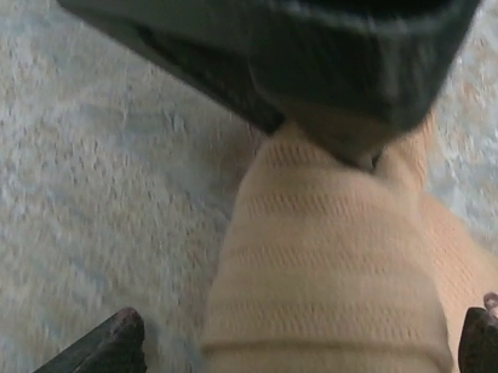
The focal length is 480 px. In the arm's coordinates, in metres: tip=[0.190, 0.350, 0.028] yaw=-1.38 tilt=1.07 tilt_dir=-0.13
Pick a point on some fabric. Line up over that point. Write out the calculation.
Fabric: pixel (350, 277)
Going straight down, the gripper lands at: (301, 336)
Offset right in the picture ≈ -0.003 m
Offset up in the picture ≈ 0.006 m
Picture right, in the arm's axes = (cos(yaw), sin(yaw)) = (cos(-1.38), sin(-1.38)) = (0.190, -0.982)
Picture up, in the arm's axes = (-sin(yaw), cos(yaw)) = (0.982, 0.190)
Move = offset right × picture right + offset up × picture up = -0.003 × (0.190, -0.982) + 0.006 × (0.982, 0.190) = (0.005, 0.004) m
New position = tip + move = (0.190, 0.350) + (0.005, 0.004) = (0.195, 0.354) m
Distance to move = √(0.005² + 0.004²) = 0.006 m
Lined up before the move (within 0.02 m)? 0.006 < 0.02, so yes
